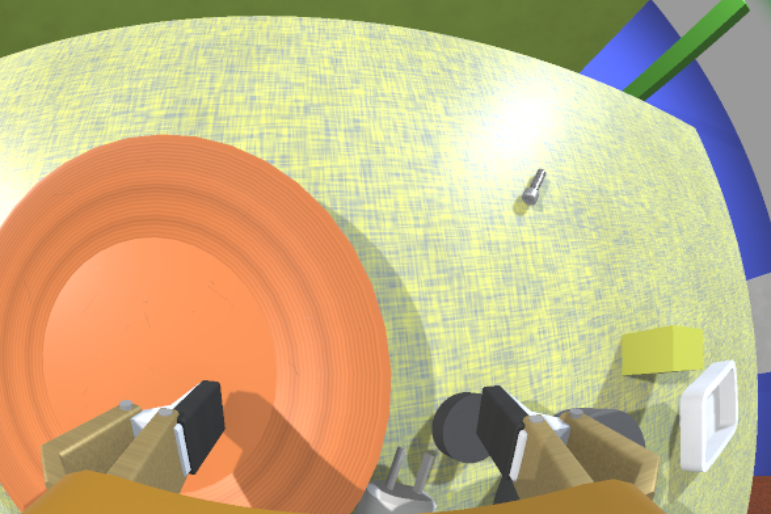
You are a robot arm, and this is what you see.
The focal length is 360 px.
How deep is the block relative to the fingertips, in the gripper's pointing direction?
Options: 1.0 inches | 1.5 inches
1.0 inches
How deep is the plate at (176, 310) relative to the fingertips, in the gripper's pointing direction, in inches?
0.6 inches
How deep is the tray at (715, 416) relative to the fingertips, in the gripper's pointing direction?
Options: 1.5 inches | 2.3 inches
2.3 inches
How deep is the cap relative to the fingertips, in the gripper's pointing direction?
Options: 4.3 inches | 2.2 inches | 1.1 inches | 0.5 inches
0.5 inches
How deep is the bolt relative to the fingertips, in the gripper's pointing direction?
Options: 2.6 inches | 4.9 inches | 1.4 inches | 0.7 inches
2.6 inches
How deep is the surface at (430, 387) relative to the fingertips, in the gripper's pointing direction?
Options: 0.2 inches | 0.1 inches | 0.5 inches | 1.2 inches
1.2 inches
